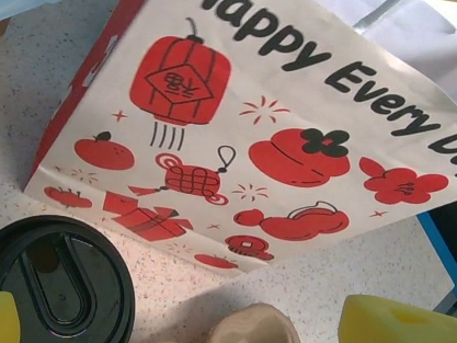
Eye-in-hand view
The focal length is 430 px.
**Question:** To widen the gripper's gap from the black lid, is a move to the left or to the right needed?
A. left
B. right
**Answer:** B

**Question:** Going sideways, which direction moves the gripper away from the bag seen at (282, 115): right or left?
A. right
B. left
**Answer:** B

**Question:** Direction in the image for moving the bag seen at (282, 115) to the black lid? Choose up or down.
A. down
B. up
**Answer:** A

